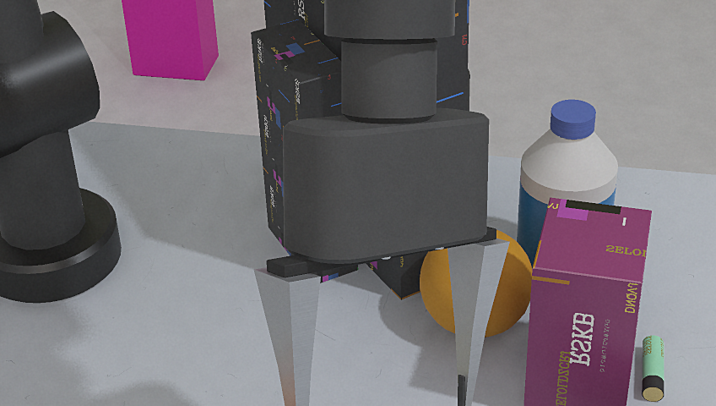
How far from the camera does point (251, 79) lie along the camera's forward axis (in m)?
2.91

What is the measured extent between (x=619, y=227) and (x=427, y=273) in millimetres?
143

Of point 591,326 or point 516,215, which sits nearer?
point 591,326

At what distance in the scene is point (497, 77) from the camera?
113.68 inches

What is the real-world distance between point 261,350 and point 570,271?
243mm

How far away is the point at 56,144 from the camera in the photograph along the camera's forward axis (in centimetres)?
90.7

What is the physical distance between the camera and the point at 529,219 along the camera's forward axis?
90.7 cm

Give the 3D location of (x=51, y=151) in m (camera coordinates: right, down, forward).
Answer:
(-0.214, -0.036, 0.905)

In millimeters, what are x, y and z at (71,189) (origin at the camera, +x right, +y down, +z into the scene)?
(-207, -10, 936)

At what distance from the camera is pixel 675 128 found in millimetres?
2701

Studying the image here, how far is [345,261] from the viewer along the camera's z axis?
1.981ft

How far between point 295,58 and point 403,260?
0.533 feet

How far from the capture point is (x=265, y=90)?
919 mm

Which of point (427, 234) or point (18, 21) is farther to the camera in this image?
point (18, 21)

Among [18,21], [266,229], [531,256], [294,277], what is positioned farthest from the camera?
[266,229]

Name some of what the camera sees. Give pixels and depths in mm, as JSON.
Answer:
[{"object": "box", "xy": [585, 304], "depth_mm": 777}]

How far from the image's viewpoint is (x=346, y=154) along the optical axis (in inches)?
23.34

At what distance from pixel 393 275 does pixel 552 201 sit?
0.521 feet
